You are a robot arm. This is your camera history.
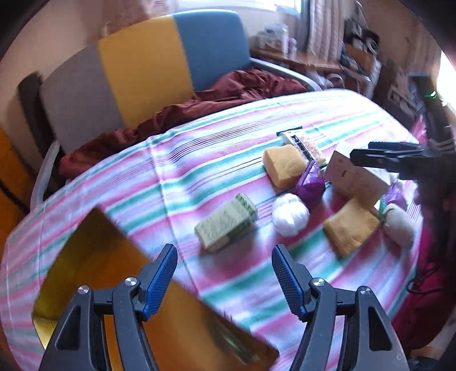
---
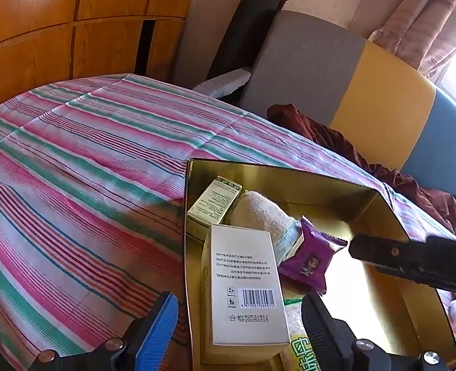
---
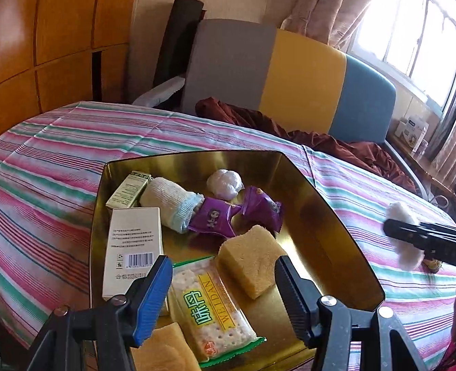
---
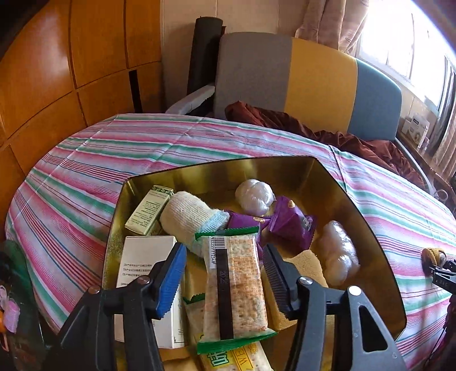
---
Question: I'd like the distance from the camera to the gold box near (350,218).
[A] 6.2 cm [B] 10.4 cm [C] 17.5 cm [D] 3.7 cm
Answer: C

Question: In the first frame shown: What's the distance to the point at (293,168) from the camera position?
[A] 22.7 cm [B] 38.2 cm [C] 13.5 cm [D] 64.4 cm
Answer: A

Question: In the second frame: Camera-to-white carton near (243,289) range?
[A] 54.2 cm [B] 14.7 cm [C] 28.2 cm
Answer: B

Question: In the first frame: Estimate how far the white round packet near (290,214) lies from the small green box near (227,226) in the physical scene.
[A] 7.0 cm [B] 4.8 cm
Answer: A

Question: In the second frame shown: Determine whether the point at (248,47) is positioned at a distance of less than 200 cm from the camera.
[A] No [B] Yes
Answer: B

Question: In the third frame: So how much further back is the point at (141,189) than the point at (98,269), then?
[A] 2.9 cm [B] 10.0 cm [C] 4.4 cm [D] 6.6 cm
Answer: B

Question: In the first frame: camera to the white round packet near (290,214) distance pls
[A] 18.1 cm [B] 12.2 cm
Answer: A

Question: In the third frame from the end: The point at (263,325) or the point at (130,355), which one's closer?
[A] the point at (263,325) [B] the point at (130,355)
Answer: B

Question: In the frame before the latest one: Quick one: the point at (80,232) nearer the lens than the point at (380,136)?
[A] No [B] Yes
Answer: B

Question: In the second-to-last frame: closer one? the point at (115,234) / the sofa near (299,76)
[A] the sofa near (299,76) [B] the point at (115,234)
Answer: B

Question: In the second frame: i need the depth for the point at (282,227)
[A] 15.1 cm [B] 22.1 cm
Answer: B

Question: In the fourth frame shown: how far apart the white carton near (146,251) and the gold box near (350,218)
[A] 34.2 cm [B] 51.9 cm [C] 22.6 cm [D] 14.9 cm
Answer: C

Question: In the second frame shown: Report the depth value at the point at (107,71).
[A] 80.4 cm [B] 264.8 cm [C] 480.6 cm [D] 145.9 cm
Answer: A

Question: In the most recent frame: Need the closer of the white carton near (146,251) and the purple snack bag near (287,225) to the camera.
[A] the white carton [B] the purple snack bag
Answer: A

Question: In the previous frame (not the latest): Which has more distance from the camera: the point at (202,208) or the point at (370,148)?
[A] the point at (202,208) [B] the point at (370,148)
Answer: B

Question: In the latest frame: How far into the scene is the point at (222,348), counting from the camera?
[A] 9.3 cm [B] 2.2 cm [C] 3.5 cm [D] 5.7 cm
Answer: A

